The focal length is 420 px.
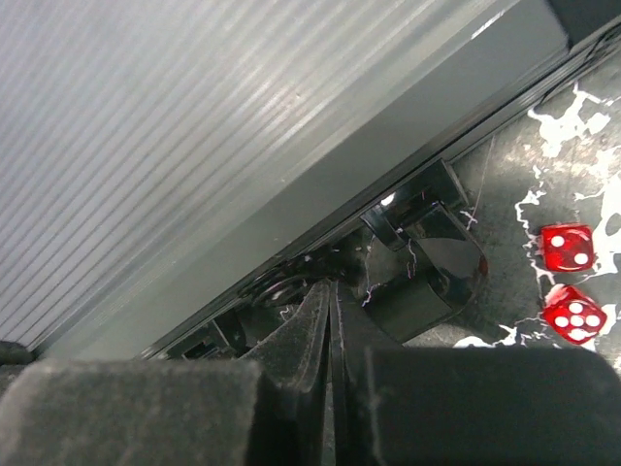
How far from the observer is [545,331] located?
7.03 inches

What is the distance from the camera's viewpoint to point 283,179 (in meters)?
0.11

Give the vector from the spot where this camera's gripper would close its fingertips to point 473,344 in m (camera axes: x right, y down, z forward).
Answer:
(0.070, 0.032, 0.044)

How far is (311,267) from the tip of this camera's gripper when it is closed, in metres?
0.03

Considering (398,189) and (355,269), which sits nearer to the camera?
(398,189)

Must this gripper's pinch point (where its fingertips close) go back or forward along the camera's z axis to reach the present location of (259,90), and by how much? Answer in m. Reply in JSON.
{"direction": "back", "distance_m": 0.037}

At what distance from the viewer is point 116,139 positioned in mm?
138

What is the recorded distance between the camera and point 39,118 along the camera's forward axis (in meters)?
0.15

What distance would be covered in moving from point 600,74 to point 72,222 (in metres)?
0.21

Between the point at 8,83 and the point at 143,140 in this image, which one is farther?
the point at 8,83

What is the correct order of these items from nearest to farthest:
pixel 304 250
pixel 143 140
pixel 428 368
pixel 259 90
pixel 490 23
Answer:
pixel 428 368, pixel 490 23, pixel 259 90, pixel 143 140, pixel 304 250

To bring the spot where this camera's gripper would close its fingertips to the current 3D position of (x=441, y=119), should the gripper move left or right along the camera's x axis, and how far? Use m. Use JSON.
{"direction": "right", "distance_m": 0.025}

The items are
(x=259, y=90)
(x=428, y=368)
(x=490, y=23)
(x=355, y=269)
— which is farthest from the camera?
(x=355, y=269)

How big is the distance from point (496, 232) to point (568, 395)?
0.17 metres

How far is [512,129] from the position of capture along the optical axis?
176 mm

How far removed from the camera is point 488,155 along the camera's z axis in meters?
0.18

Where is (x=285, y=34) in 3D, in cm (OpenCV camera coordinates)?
(-0.6, -5.0, 10.6)

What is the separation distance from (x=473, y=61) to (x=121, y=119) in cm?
10.5

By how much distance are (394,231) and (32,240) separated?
13.6cm

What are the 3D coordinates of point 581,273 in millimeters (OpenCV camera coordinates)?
(115, 17, 170)

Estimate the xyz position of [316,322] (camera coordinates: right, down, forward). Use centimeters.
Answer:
(0.2, 2.2, 10.4)

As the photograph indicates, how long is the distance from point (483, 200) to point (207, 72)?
12.8cm

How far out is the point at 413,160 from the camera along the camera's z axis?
117 mm

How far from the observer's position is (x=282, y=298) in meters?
0.17

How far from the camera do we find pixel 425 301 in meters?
0.18

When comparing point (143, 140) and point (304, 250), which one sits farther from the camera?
point (304, 250)

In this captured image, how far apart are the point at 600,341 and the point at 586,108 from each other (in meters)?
0.10
